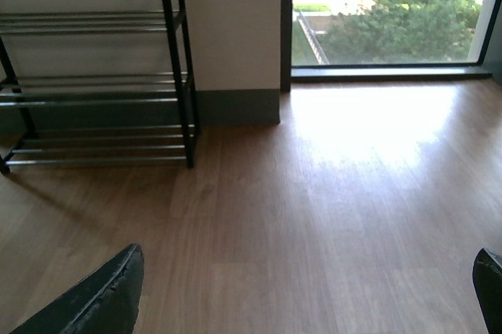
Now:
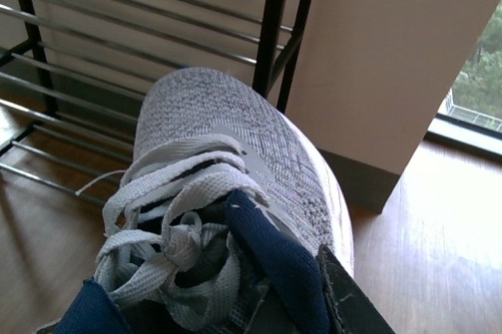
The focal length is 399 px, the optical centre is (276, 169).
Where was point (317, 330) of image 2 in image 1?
on the gripper
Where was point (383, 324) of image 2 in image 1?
on the gripper
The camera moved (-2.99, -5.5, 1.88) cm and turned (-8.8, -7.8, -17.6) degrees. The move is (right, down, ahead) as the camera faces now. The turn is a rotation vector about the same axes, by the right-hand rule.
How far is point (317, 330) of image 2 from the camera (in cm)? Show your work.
Same point in image 1: it moves with the camera, so can't triangulate
Depth ≈ 7.0 cm
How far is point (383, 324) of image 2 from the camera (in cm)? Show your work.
Same point in image 1: it moves with the camera, so can't triangulate
Depth ≈ 7.0 cm
